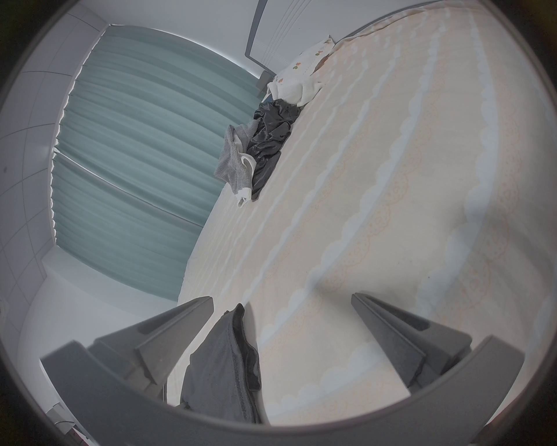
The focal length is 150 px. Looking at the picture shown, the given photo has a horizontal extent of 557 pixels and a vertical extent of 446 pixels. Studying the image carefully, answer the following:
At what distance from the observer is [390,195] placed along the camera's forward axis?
0.099 metres

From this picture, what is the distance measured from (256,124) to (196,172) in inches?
52.07

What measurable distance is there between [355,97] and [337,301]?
0.932 feet

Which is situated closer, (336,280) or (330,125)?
(336,280)

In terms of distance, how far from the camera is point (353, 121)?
0.167 meters

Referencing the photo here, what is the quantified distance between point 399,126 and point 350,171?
7.0 cm

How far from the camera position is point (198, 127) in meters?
1.205

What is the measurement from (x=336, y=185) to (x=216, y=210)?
97.1cm

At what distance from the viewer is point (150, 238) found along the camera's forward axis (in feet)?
5.057

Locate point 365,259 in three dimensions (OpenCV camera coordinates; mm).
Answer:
(64, 26, 99)

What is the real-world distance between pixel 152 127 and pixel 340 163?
1787 millimetres

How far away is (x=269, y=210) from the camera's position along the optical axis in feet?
0.873

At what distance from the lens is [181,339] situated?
5.5cm

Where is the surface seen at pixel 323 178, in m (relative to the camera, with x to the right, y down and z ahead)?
(0.055, -0.056, 0.178)

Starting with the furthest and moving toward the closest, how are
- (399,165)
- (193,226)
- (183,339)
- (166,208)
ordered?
(193,226) → (166,208) → (399,165) → (183,339)

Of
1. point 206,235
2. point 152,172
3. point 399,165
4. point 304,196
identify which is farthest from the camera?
point 152,172

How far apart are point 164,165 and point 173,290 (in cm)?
191.6

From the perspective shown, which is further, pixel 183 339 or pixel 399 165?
pixel 399 165

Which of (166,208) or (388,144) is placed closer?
(388,144)

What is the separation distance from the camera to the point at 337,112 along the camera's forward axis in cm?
21.0

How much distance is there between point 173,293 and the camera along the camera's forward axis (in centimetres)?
203.1

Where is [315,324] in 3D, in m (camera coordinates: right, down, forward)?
(0.030, 0.082, 0.107)

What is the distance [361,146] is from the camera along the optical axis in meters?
0.142
